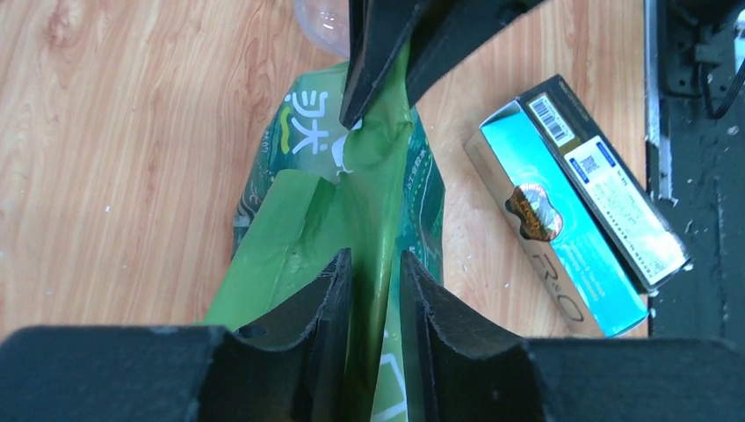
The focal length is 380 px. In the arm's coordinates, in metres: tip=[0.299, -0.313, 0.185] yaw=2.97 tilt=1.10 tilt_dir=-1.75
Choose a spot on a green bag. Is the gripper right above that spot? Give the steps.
Green bag: at (355, 195)
Where the gripper would land: (375, 259)
Gap right in the image: about -0.008 m
Gap up in the image: about 0.025 m
Image right, in the arm's axes = (cos(yaw), sin(yaw)) = (cos(2.97), sin(2.97)) = (-0.985, 0.171)
Image up, in the arm's axes = (-sin(yaw), cos(yaw)) = (-0.171, -0.985)
Move = gap right * image right + gap up * image up = -0.008 * (-0.985, 0.171) + 0.025 * (-0.171, -0.985) = (0.004, -0.026) m
New position = tip + move = (0.299, -0.313) + (0.004, -0.026) = (0.303, -0.339) m
Distance to move = sqrt(0.004^2 + (-0.026)^2) = 0.026 m
Lined up (within 0.02 m)? 0.026 >= 0.02, so no
